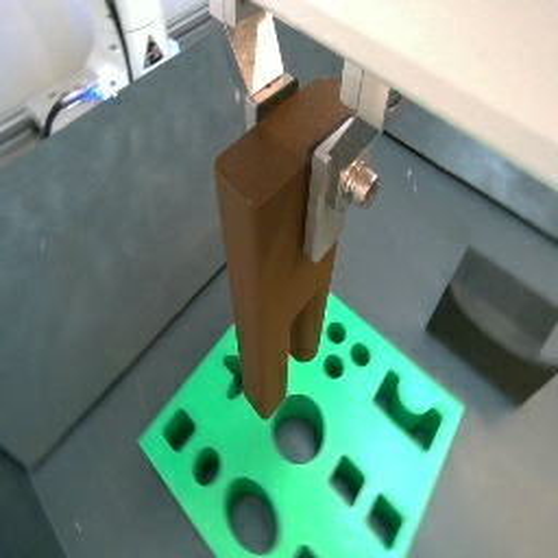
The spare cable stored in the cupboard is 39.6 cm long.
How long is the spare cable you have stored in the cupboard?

The spare cable is 39.6 cm long.

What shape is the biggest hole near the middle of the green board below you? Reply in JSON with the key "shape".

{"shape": "oval"}

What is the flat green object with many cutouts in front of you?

A board with shaped holes

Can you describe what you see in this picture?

A gripper holds a brown two-pronged block above a green board with variously shaped holes, with a dark block with a curved cutout off to the right and part of a white robot in the background.

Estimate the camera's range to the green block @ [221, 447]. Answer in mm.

330 mm, roughly.

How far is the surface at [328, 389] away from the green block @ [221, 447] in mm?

Roughly 117 mm in a straight line.

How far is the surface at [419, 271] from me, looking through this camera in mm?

It's about 487 mm away.

